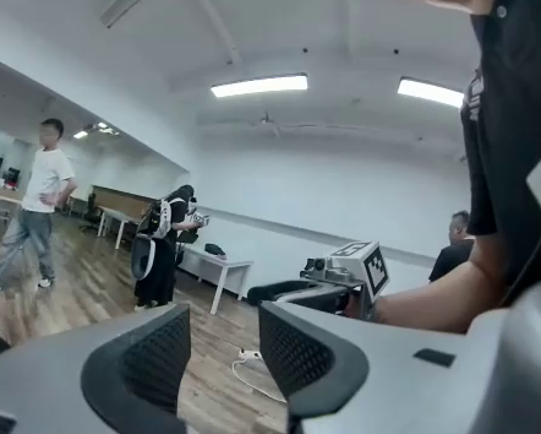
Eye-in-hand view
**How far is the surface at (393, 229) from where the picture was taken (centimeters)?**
269cm

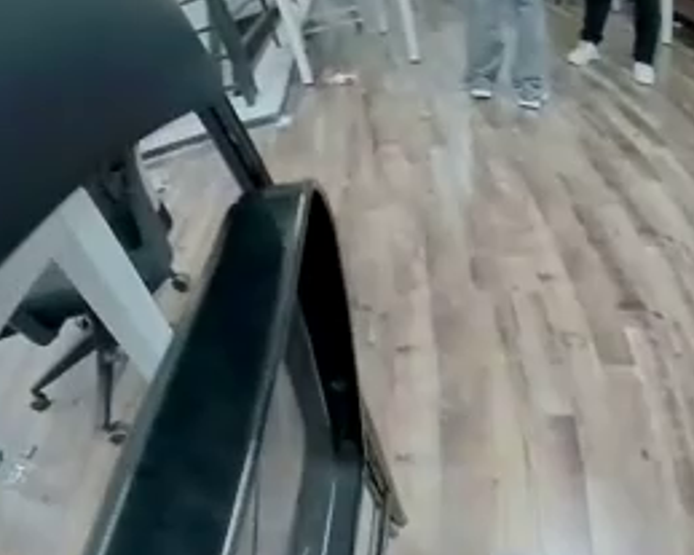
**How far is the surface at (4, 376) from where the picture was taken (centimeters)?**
116cm

